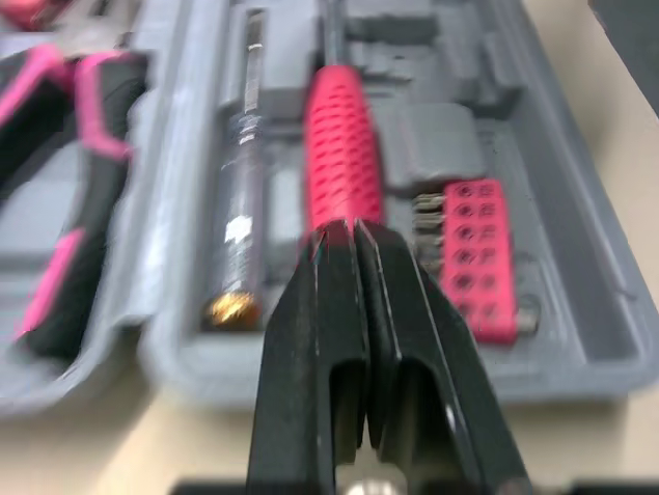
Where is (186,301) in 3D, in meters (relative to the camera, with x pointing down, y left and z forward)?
(0.013, 0.034, 0.095)

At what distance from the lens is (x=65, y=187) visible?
0.131 metres

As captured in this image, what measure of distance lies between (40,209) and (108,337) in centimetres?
6.4

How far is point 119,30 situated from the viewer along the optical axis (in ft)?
0.507

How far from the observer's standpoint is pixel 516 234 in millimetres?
124

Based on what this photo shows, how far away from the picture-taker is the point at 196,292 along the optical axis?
0.101 metres

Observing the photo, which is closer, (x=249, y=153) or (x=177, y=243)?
(x=177, y=243)

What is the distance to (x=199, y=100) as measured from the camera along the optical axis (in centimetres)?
12.5

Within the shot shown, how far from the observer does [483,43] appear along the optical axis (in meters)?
0.164

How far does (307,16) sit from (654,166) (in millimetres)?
138

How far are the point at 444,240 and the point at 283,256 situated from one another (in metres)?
0.045

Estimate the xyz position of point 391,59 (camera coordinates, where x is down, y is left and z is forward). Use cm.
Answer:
(-7.6, -2.5, 16.4)

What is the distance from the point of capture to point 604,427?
0.325 feet

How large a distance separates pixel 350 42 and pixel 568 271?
0.397 feet

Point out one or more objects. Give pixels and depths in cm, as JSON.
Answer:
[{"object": "tool case", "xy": [557, 207], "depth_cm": 12.5}, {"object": "tester", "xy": [244, 207], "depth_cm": 12.0}, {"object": "screwdriver handle", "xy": [341, 144], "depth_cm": 12.3}]

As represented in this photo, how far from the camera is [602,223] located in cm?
11.8

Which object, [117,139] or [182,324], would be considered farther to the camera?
[117,139]

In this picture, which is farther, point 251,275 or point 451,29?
point 451,29
